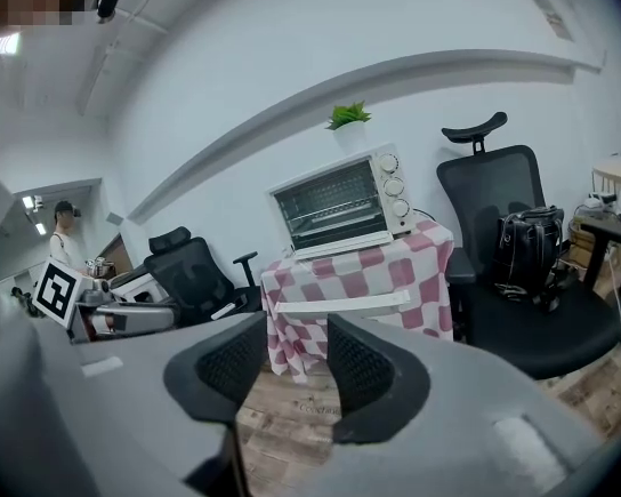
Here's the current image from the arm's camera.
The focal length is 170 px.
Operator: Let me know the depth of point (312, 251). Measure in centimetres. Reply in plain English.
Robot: 57.3 centimeters, roughly.
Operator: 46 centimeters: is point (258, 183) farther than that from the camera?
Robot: yes
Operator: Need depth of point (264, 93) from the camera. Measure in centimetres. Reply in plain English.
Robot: Looks like 74.1 centimeters.
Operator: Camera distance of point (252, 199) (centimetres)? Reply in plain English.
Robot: 114.8 centimeters.
